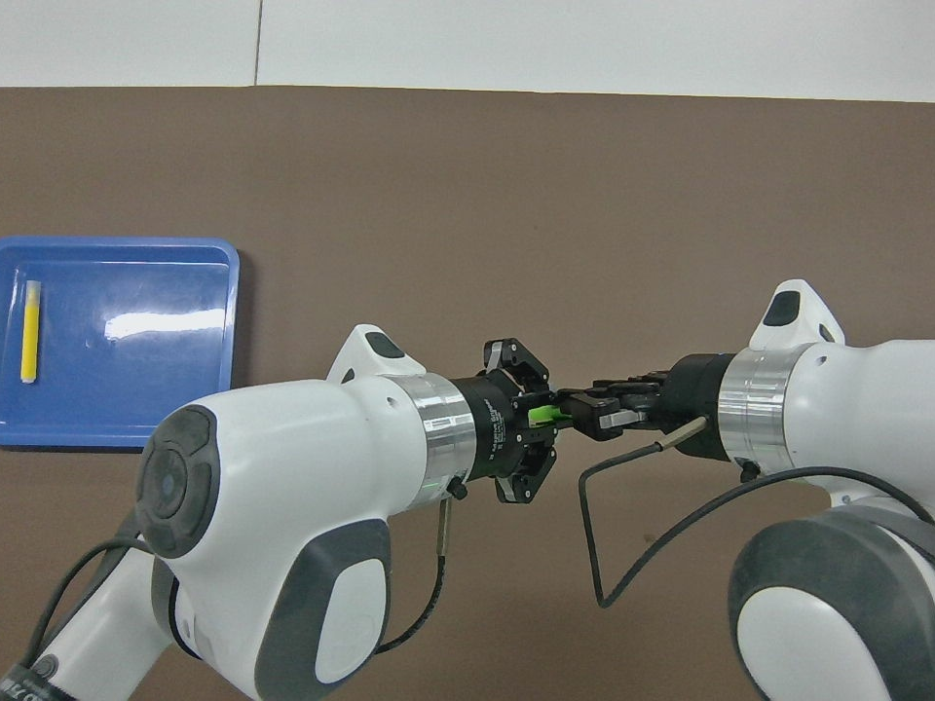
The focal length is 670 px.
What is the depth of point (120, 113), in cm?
92.6
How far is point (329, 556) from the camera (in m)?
0.344
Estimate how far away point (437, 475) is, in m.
0.411
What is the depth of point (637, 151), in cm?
92.7
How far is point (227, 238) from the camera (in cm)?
88.1
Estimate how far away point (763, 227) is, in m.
0.916
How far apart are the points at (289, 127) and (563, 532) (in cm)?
66.3
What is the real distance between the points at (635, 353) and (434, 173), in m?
0.371
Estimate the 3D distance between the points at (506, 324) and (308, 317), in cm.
26.4
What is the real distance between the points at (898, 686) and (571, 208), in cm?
73.1
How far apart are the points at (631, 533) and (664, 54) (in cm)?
66.2
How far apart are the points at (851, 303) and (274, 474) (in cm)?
80.5
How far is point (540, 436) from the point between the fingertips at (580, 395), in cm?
7.2
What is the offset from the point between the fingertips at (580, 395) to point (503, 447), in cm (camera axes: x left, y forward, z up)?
6.4, -12.5, -2.8
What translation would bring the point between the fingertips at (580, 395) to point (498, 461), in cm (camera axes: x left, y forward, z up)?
6.8, -12.0, -3.9
